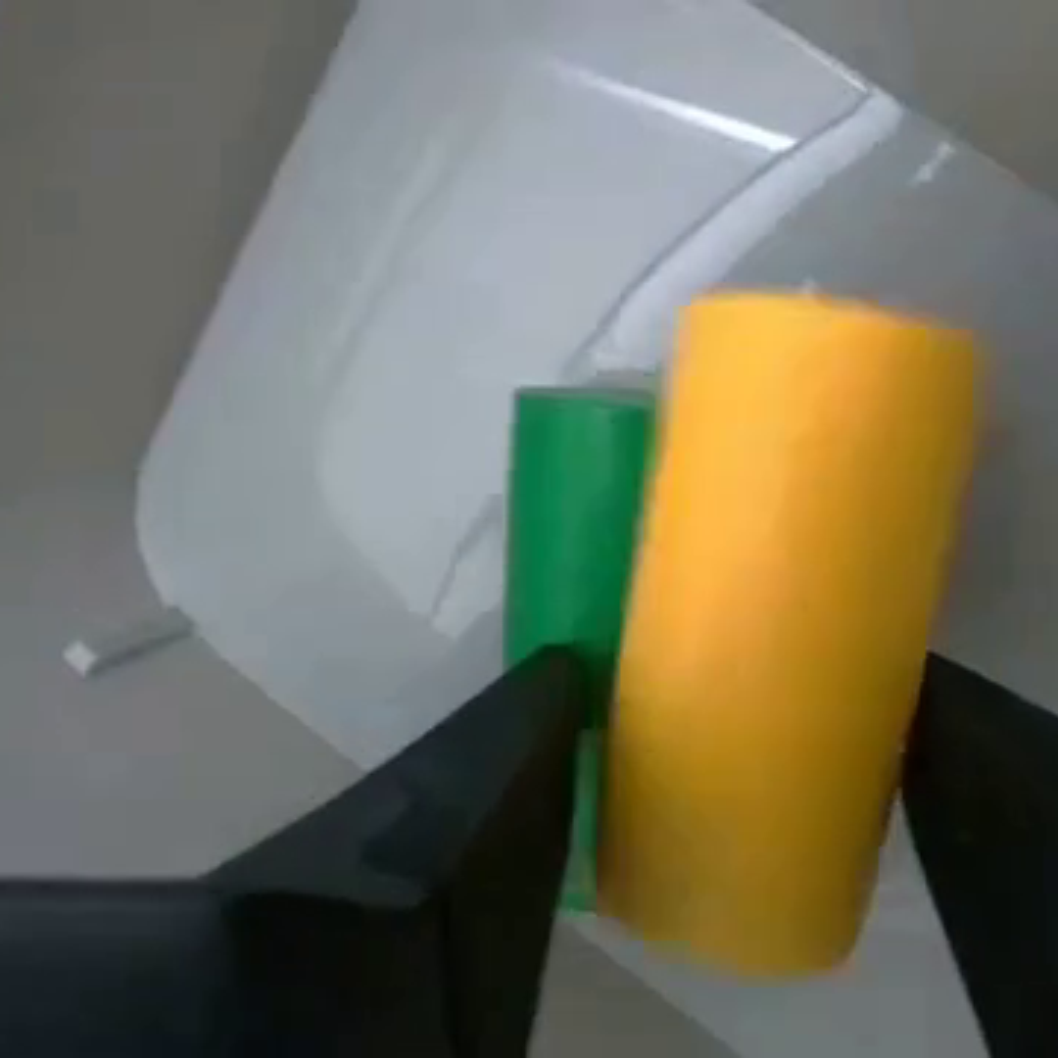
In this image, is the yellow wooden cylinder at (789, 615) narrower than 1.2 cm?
no

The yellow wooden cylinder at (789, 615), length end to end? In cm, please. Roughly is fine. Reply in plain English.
I'd guess 6 cm.

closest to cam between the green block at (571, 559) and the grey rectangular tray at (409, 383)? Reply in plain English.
The green block, I think.

